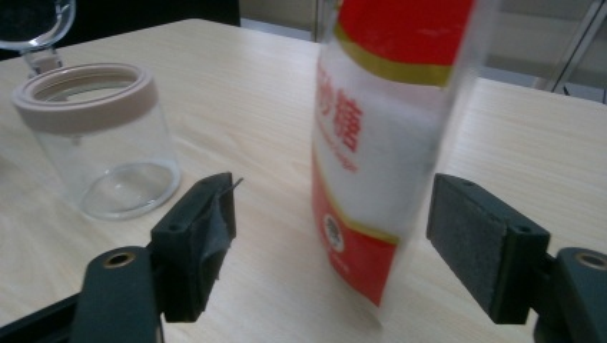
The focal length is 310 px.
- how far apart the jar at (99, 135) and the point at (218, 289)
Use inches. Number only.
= 4.6
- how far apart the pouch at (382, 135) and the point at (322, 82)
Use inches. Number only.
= 1.9
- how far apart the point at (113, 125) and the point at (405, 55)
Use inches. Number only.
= 6.8
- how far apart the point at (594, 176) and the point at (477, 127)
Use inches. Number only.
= 4.4
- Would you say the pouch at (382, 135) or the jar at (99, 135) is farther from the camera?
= jar
